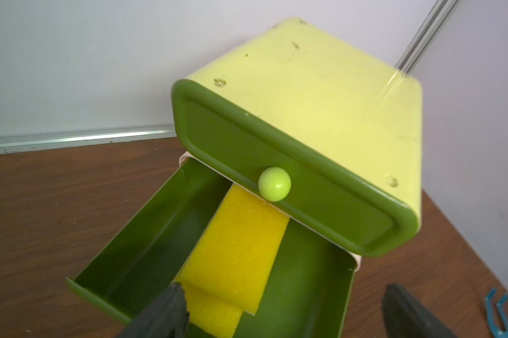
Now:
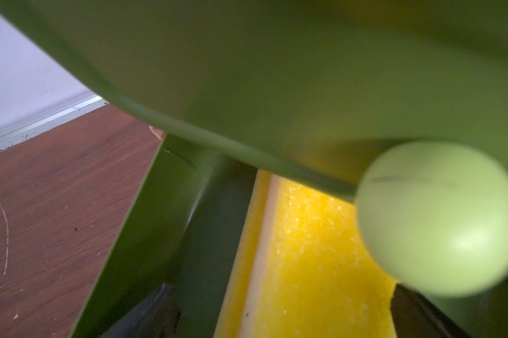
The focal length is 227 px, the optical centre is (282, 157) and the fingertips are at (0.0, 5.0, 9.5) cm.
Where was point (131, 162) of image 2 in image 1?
[121, 185]
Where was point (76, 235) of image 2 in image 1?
[57, 227]
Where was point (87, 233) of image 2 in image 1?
[68, 228]
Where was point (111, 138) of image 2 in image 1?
[110, 165]
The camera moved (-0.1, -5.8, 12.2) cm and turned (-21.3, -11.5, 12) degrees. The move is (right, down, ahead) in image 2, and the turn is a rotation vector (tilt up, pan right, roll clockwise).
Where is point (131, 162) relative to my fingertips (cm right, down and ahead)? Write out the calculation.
Same point in image 1: (121, 185)
Lens distortion: small
Without the rotation = (121, 185) rotated by (21.3, 11.5, -12) degrees = (181, 127)
Disparity in x = 181 - 131 = 50 px
Pixels from centre = 181 - 282 = -101 px
Depth = (focal length · move right - pixels from centre · move ahead) / disparity = (227 · (-0.1) - (-101) · 12.2) / 50 = (-22.7 - (-1232.2)) / 50 = 1209.5 / 50 = 24.2 cm
Right of the camera = (x - centre x) · depth / focal length = (131 - 282) · 24.2 / 227 = -16.1 cm
Down from the camera = (y - centre y) · depth / focal length = (162 - 157) · 24.2 / 227 = 0.5 cm
From the fingertips = (right, down, depth) - fingertips = (-16.1, 0.5, 24.2) - (0.0, 5.0, 9.5) = (-16.1, -4.5, 14.7) cm
Would the fingertips close on that exact spot? no
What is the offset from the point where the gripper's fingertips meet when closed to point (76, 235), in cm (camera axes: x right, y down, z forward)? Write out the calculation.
Same point in image 1: (57, 227)
Lens distortion: small
Without the rotation = (57, 227) rotated by (21.3, 11.5, -12) degrees = (151, 169)
Disparity in x = 151 - 76 = 75 px
Pixels from centre = 151 - 282 = -131 px
Depth = (focal length · move right - pixels from centre · move ahead) / disparity = (227 · (-0.1) - (-131) · 12.2) / 75 = (-22.7 - (-1598.2)) / 75 = 1575.5 / 75 = 21.0 cm
Right of the camera ≈ -19.2 cm
Down from the camera ≈ 6.7 cm
From the fingertips = (right, down, depth) - fingertips = (-19.2, 6.7, 21.0) - (0.0, 5.0, 9.5) = (-19.2, 1.7, 11.5) cm
Would the fingertips close on that exact spot? no
